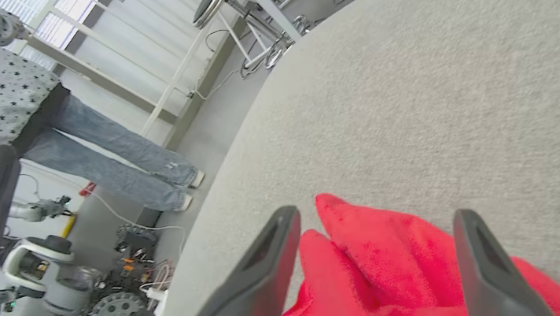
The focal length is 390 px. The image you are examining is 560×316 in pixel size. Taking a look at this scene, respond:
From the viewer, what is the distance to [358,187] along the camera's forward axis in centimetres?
27.4

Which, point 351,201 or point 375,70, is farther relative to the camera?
point 375,70

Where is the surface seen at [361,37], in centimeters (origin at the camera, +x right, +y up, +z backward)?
(8.5, 12.6, -40.2)

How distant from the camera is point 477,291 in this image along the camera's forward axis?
0.244 ft

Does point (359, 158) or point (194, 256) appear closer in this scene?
point (359, 158)

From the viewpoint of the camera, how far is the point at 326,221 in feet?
0.706

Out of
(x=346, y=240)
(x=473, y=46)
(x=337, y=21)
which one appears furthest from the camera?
(x=337, y=21)

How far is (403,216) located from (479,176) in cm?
4.4

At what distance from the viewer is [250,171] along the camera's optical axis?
19.43 inches

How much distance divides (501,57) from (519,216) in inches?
4.06

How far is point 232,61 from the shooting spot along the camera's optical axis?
3.572 meters

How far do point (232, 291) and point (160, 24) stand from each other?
3.965 meters

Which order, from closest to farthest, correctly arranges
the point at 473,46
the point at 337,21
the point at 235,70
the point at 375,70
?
the point at 473,46 < the point at 375,70 < the point at 337,21 < the point at 235,70

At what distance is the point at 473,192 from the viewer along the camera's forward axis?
0.595ft

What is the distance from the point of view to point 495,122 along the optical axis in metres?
0.190

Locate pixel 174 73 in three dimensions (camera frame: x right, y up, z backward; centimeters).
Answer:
(-92.4, 75.1, -379.0)

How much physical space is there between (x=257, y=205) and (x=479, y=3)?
28.3 cm

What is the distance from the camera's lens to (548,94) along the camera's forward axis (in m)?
0.168

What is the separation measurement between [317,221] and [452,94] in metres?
0.138

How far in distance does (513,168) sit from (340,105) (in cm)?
20.9

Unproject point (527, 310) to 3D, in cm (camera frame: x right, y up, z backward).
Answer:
(4.5, -2.8, -6.3)

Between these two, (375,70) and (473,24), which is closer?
(473,24)

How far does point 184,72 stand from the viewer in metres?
3.803
